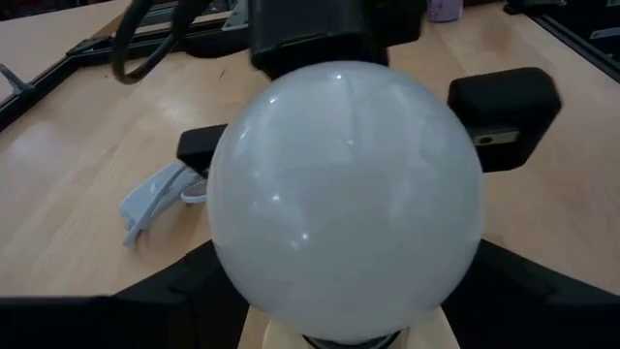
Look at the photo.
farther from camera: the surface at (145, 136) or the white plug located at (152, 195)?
the surface at (145, 136)
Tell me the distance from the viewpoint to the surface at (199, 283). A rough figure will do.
about 62 millimeters
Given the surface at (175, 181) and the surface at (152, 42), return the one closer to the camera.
the surface at (175, 181)
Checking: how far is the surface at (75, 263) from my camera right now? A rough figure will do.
about 236 millimeters
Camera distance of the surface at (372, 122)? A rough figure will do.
about 63 millimeters
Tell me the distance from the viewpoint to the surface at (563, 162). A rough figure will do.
about 234 millimeters
